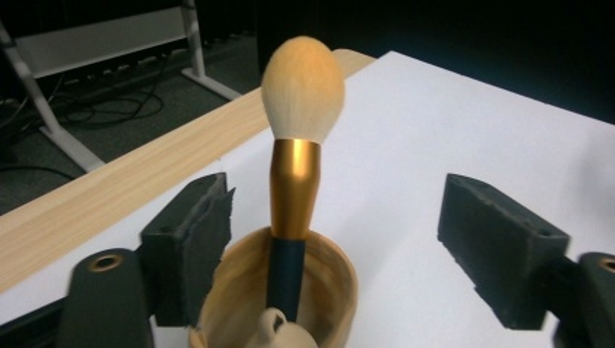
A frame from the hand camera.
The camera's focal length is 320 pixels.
Input: Let me know whether the gold ferrule at (295, 161) exceeds 4cm in width.
[1] No
[2] Yes
Output: 1
Input: Let me know the length of the gold ferrule at (295, 161).
[1] 2.2cm
[2] 4.5cm
Output: 2
Input: How far away does the makeup brush at (302, 89) sit from the point where this was shot?
[1] 2.1cm
[2] 3.8cm
[3] 7.0cm
[4] 12.9cm
Output: 4
